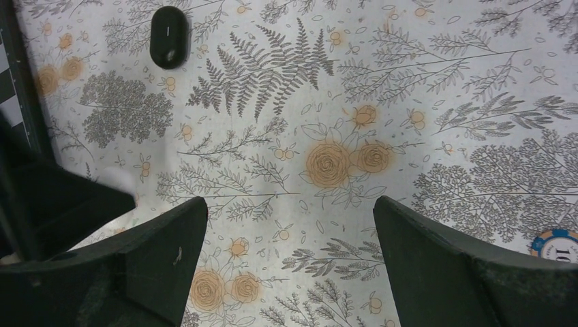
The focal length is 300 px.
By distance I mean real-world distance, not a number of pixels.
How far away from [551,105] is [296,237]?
0.785 feet

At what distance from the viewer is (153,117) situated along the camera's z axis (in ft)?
1.06

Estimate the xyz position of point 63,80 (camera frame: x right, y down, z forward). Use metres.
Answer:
(-0.280, -0.106, 0.358)

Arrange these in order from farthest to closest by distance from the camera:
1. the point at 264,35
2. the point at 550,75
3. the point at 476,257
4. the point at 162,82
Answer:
the point at 162,82, the point at 264,35, the point at 550,75, the point at 476,257

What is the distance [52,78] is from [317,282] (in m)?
0.40

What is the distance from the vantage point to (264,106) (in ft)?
0.96

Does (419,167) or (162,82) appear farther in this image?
(162,82)

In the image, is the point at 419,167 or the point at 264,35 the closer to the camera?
the point at 419,167

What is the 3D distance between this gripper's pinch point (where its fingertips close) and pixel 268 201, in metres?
0.14

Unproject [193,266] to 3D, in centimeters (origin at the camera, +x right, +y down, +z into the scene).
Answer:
(-4.4, 4.4, 13.1)

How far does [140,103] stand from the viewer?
0.33m

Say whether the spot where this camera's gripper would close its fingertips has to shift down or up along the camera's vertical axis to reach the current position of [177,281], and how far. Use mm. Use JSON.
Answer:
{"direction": "down", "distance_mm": 25}

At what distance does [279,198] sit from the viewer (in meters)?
0.28

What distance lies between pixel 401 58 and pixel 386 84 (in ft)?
0.09

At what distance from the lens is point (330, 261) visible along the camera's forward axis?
266 mm

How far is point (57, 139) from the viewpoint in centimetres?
35.2

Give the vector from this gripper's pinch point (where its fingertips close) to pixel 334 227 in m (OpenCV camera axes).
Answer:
(0.039, 0.037, 0.119)

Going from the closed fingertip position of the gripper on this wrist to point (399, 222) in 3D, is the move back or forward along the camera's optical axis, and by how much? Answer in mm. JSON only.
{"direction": "back", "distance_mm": 34}

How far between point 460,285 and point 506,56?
0.25 metres

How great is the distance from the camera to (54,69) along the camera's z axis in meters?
0.36

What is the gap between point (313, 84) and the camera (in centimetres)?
28.4

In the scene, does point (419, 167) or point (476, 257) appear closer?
point (476, 257)

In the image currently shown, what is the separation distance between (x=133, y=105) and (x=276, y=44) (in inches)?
6.90

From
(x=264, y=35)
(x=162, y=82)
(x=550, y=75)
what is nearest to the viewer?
(x=550, y=75)

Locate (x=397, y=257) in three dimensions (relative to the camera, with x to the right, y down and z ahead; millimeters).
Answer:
(42, 36, 118)

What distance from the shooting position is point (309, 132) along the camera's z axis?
0.28 metres

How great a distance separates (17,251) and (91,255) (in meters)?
0.15
